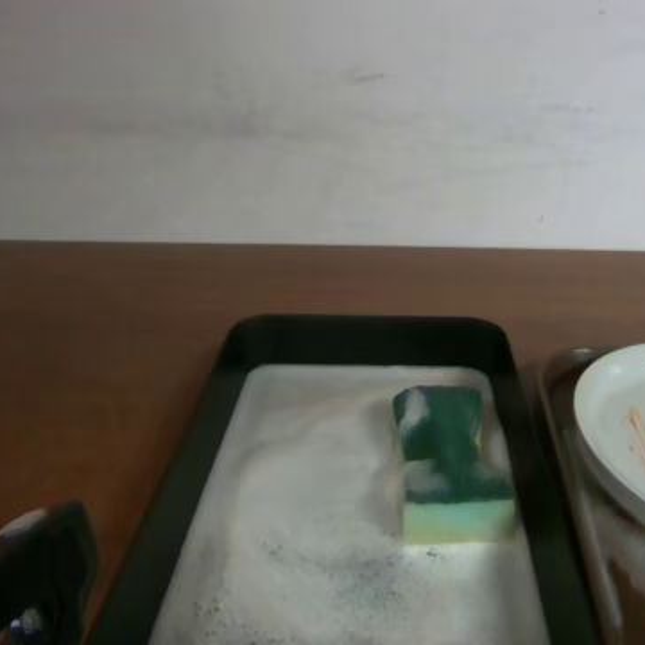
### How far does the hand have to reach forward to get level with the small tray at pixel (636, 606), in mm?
about 110 millimetres

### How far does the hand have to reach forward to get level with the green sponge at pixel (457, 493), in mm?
about 147 millimetres

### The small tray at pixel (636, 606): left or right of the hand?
right

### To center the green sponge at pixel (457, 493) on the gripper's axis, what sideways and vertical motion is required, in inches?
right: 1.4 inches, down: 5.0 inches

